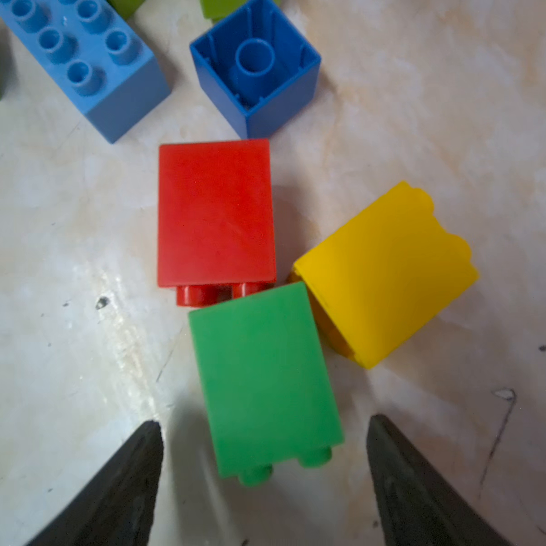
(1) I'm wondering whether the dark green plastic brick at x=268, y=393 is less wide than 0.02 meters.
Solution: No
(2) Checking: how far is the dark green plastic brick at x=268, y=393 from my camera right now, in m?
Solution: 0.076 meters
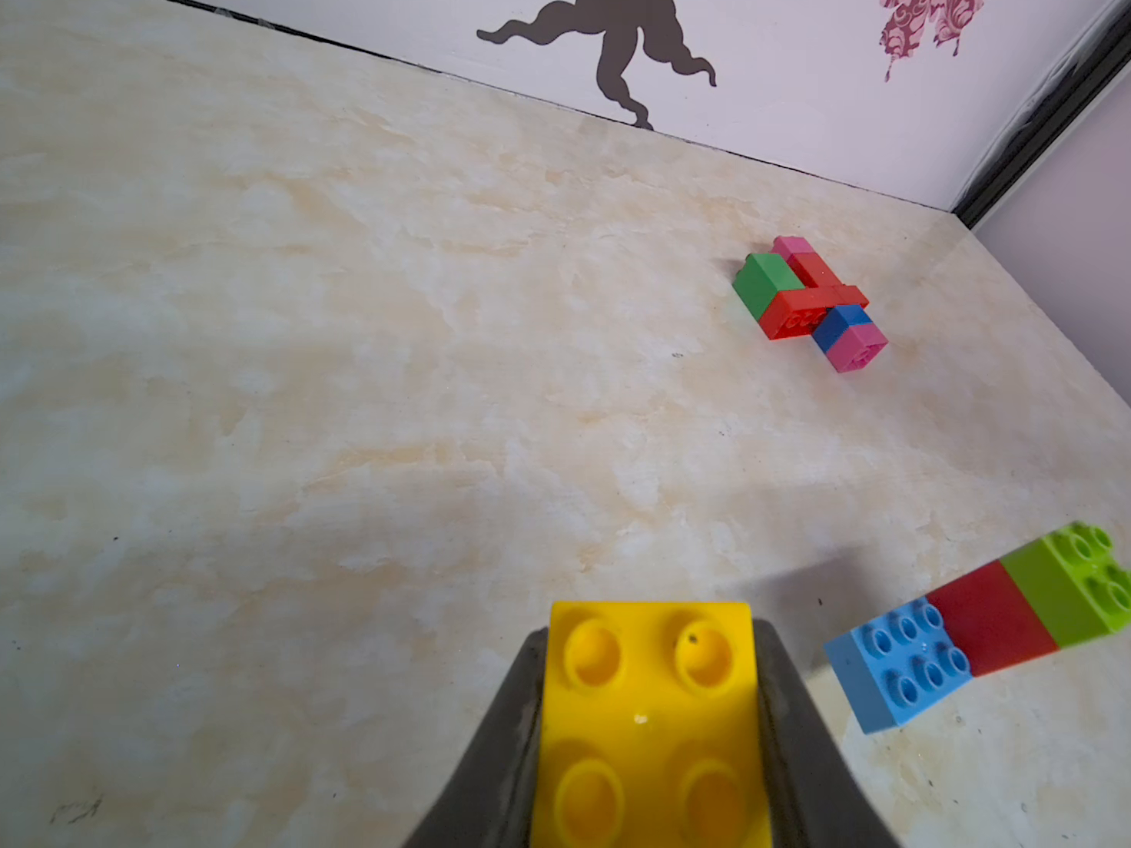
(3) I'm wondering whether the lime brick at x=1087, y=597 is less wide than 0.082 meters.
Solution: Yes
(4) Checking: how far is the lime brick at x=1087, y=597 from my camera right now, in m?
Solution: 0.173 meters
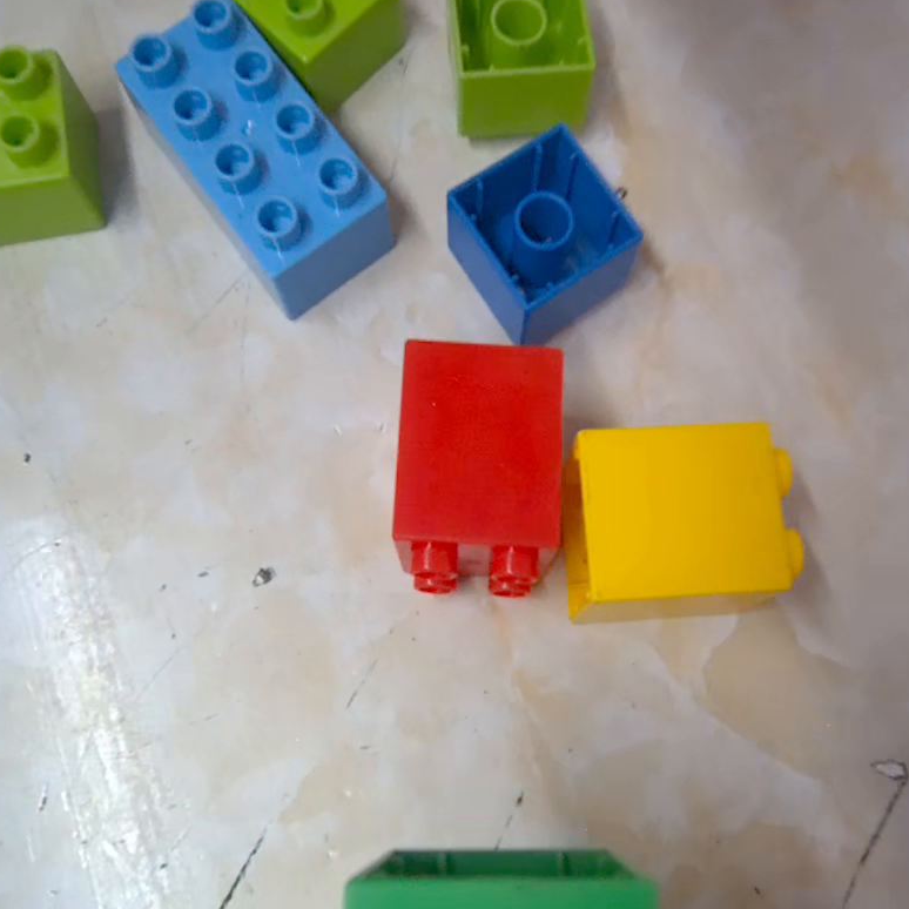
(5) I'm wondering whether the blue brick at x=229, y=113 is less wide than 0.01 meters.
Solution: No
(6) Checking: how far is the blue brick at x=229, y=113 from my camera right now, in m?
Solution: 0.178 meters
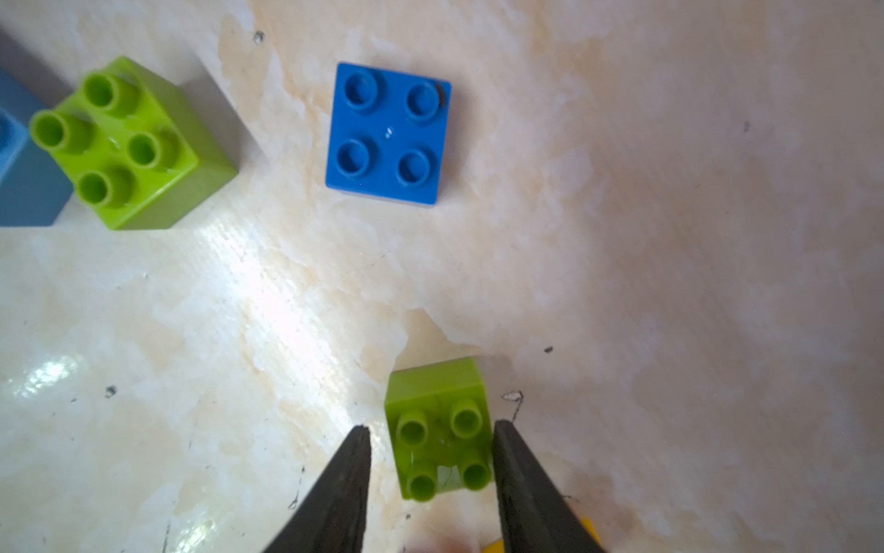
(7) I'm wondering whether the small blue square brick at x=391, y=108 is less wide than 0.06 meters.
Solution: Yes
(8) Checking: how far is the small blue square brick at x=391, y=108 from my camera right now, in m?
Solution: 0.087 meters
